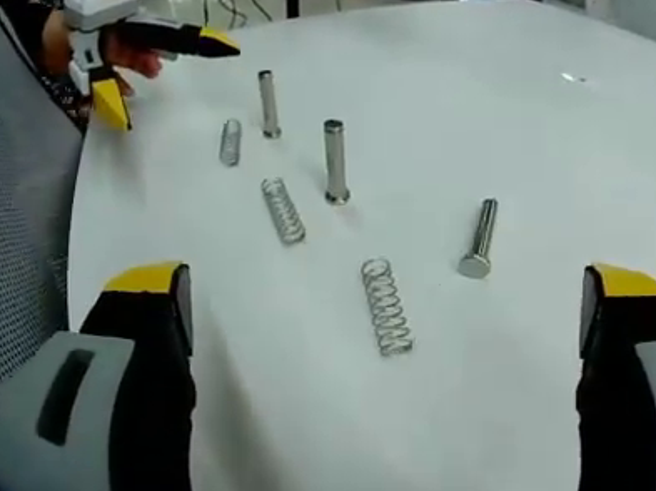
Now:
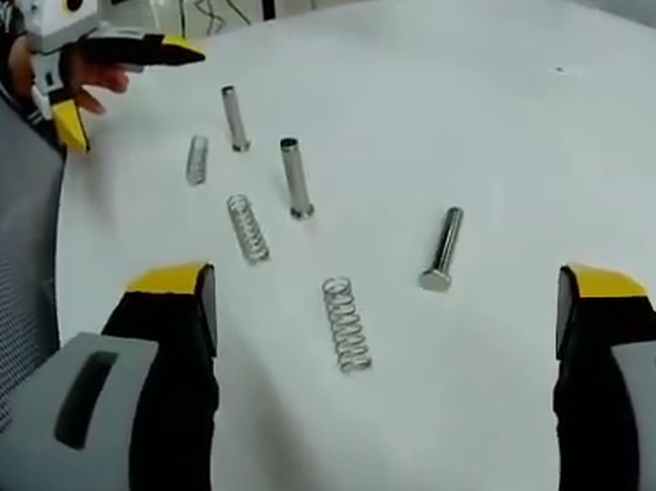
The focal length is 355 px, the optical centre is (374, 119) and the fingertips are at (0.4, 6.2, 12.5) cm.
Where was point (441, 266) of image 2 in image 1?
[481, 251]
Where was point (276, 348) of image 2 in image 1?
[313, 330]
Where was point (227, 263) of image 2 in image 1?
[261, 244]
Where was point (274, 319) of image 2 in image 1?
[311, 301]
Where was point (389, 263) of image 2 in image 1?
[428, 248]
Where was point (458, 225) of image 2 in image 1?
[493, 215]
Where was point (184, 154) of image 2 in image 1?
[217, 136]
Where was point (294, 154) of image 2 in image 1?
[338, 136]
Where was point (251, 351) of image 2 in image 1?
[288, 333]
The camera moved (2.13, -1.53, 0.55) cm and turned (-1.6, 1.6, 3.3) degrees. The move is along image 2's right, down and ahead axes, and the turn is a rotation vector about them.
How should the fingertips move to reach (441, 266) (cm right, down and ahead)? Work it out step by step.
Match in image 1: (481, 251)
Lens distortion: too large to triangulate
Estimated depth ≈ 18.9 cm
Right of the camera ≈ 3.9 cm
Down from the camera ≈ 8.5 cm
Offset = (right, down, depth) − fingertips = (3.9, 8.5, 18.9) − (0.4, 6.2, 12.5) = (3.5, 2.3, 6.4) cm
Between the fingers? no
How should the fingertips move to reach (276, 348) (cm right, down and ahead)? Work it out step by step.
Match in image 1: (313, 330)
Lens distortion: too large to triangulate
Estimated depth ≈ 14.8 cm
Right of the camera ≈ -5.0 cm
Down from the camera ≈ 11.7 cm
Offset = (right, down, depth) − fingertips = (-5.0, 11.7, 14.8) − (0.4, 6.2, 12.5) = (-5.4, 5.5, 2.3) cm
Between the fingers? no
